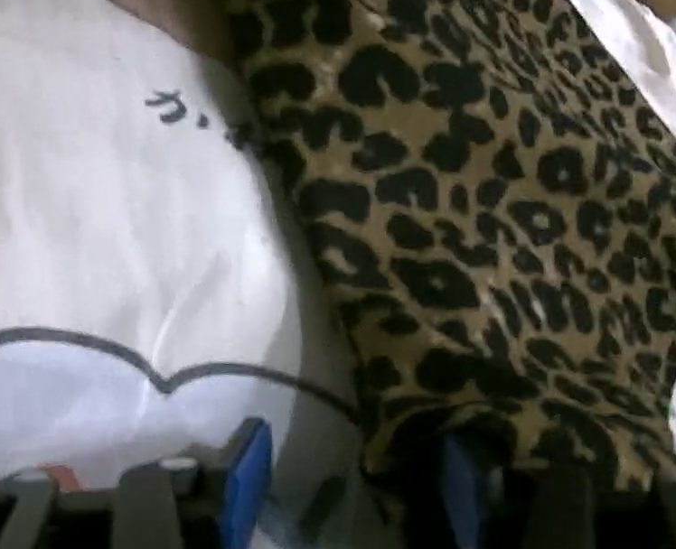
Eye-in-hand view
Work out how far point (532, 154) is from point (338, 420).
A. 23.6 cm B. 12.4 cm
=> B.
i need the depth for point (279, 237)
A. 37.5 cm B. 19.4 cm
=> B.
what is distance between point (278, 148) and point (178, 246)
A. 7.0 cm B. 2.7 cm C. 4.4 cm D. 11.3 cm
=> C.
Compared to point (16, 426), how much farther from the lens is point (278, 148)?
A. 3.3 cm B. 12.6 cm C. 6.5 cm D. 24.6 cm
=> C.
